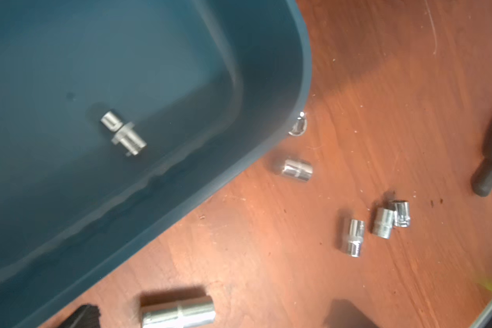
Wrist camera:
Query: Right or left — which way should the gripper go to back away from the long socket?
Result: Right.
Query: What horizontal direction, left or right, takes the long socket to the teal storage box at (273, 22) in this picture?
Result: Right.
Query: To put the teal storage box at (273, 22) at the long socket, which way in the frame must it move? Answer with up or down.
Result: Down.
